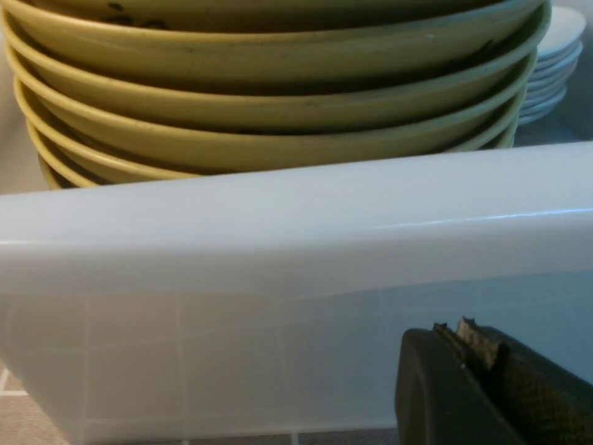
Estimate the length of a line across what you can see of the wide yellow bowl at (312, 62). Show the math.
Real span ≈ 13.4 cm
Opposite edges: (44, 47), (493, 47)
Span in pixels = 493 - 44 = 449 px
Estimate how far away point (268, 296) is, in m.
0.127
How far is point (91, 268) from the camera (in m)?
0.125
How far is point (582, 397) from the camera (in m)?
0.091
